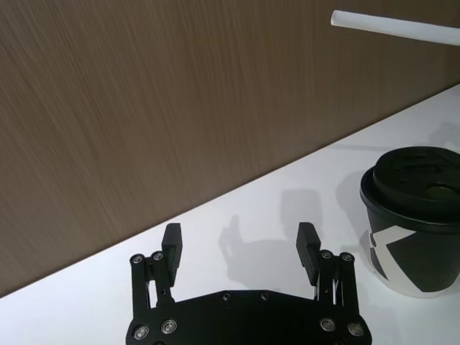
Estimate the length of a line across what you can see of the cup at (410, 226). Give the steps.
Physical size ≈ 12.4 cm
Opposite edges: (410, 147), (410, 295)
Apparent size = 295 - 147 = 148 px
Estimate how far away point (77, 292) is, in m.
0.32
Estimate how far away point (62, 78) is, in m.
0.29
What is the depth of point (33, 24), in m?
0.26
